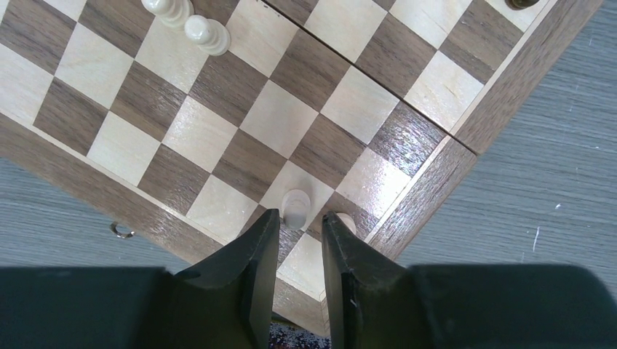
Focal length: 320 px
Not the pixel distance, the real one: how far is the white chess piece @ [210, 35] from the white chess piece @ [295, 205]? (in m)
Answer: 0.088 m
